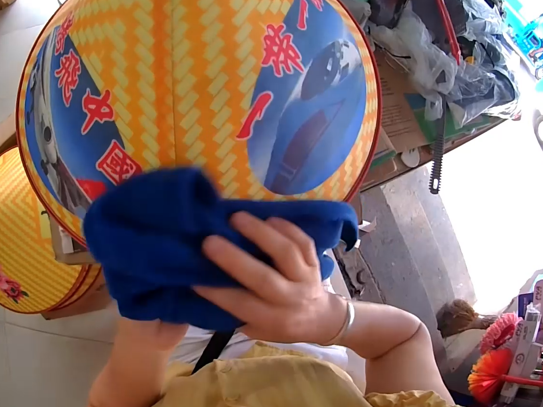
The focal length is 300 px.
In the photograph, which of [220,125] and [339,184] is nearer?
[220,125]

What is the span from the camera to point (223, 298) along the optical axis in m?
0.205

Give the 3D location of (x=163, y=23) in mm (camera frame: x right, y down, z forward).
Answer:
(-59, -104, 138)

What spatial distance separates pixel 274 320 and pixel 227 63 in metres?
0.181

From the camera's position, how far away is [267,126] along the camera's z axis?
0.646 feet

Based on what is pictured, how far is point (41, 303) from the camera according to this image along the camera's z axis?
1.502ft

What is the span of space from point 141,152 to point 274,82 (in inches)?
4.00

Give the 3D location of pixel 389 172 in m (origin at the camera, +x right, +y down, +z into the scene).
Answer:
(0.193, -0.045, 0.452)

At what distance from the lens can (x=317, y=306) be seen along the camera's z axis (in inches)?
9.72

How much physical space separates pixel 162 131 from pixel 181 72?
0.040 m

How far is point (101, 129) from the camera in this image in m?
0.173

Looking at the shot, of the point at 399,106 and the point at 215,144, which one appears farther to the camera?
the point at 399,106

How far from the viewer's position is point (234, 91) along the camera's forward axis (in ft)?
0.569

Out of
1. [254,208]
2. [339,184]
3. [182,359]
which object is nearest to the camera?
[254,208]

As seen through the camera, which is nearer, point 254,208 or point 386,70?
point 254,208

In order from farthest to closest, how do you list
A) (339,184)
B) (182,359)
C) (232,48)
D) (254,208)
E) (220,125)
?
1. (182,359)
2. (339,184)
3. (254,208)
4. (220,125)
5. (232,48)

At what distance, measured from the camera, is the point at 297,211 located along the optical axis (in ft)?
0.761

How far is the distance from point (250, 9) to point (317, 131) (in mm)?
107

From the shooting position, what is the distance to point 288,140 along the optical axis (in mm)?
211

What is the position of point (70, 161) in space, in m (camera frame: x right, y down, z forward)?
(-0.155, -0.030, 0.190)

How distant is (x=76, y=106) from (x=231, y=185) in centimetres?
12.8

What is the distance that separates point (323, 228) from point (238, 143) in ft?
0.349

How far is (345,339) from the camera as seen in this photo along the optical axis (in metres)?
0.293
